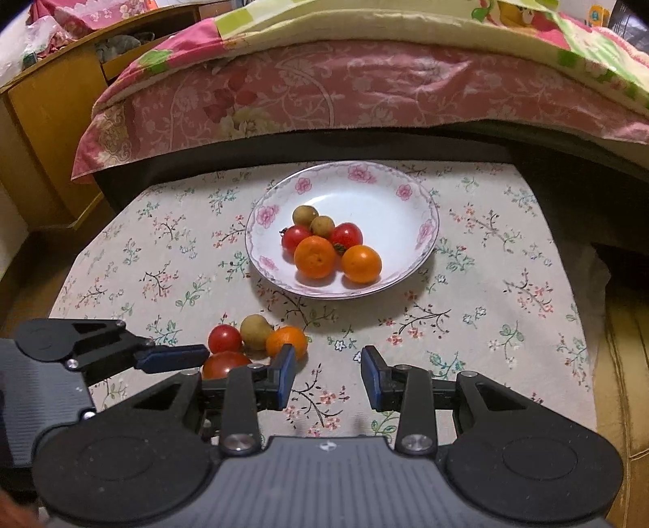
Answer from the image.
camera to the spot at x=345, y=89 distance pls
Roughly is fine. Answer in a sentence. The camera sees the spot at x=345, y=89 at a depth of 298 mm.
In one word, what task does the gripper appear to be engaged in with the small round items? Sorting
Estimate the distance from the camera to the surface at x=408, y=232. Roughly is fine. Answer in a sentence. The camera sees the surface at x=408, y=232 at a depth of 274 mm.
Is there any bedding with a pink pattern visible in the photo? Yes, there is.
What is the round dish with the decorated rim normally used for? Serving food
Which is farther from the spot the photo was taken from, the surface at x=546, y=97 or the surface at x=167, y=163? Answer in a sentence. Seen from the camera, of the surface at x=546, y=97 and the surface at x=167, y=163 the further one is the surface at x=167, y=163.
